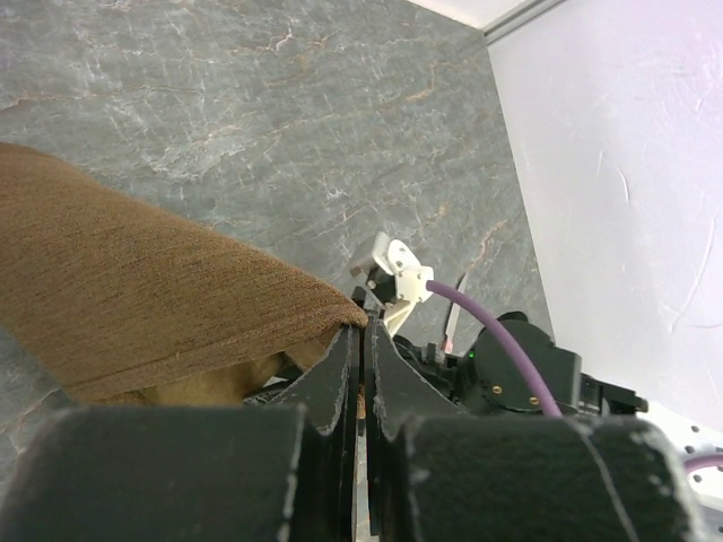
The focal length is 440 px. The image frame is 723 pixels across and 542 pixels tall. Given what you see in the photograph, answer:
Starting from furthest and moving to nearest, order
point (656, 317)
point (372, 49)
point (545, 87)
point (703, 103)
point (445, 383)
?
point (545, 87) > point (656, 317) > point (703, 103) > point (372, 49) > point (445, 383)

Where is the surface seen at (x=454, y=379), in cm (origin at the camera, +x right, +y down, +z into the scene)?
(5.9, 7.3, 30.3)

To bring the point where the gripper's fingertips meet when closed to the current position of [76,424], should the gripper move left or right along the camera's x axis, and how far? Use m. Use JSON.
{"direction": "left", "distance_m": 0.020}

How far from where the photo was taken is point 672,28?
0.676 meters

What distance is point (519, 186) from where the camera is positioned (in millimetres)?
845

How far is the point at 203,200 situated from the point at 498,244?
513 mm

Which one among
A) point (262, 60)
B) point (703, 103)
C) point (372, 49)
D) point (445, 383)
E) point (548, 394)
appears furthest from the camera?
point (703, 103)

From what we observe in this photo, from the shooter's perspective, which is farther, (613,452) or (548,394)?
(548,394)

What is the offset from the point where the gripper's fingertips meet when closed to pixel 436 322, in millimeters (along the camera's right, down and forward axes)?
(96, 49, 461)

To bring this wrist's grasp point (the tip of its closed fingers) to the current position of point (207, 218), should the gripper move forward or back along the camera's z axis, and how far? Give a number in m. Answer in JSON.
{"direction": "forward", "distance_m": 0.257}

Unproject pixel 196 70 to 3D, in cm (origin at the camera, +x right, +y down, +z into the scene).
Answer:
(-16.5, -19.4, 42.0)

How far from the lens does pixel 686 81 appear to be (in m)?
0.676

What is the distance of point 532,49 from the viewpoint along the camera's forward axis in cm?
82.3

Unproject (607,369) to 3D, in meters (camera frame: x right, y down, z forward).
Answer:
(0.450, 0.182, 0.827)

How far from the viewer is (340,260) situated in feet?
1.669

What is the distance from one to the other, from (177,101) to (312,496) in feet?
1.430

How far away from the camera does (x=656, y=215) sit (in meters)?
0.729

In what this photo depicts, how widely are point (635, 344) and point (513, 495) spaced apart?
897mm

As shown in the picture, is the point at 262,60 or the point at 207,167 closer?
the point at 207,167

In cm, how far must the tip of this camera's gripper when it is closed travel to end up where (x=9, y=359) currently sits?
28.4

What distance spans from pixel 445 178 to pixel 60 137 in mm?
494

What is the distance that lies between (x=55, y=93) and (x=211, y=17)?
0.585 ft

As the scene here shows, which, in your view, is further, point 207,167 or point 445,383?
point 207,167

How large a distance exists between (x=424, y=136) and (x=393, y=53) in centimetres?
12.5

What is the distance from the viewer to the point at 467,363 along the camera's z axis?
0.904ft

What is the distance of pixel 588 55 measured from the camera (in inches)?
30.01

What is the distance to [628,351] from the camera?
795mm
